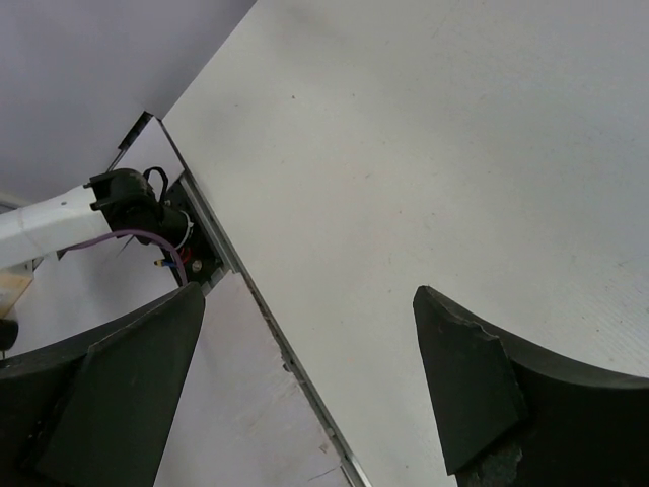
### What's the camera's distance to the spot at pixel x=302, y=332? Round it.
Somewhere near 47 centimetres.

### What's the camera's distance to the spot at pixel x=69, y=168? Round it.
Somewhere near 78 centimetres.

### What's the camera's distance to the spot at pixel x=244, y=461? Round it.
Somewhere near 46 centimetres.

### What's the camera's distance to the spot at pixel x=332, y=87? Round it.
Somewhere near 55 centimetres.

